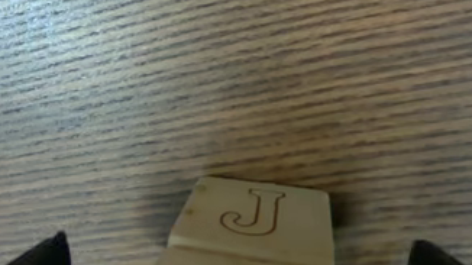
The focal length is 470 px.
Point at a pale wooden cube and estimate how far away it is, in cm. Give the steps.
Pixel: (246, 219)
Opposite edges: (183, 208), (331, 231)
Size in pixels = √((331 − 183)² + (231 − 208)²) = 150 px
Physical size ≈ 3.0 cm
Depth = focal length × physical size / size in pixels = 470 × 3.0 / 150 = 9.4 cm
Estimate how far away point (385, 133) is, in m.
0.105
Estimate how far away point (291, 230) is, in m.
0.093
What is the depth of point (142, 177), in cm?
11.6
